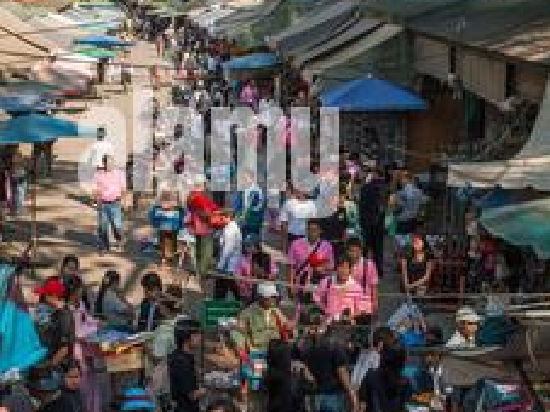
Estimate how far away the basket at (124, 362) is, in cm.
1024.2
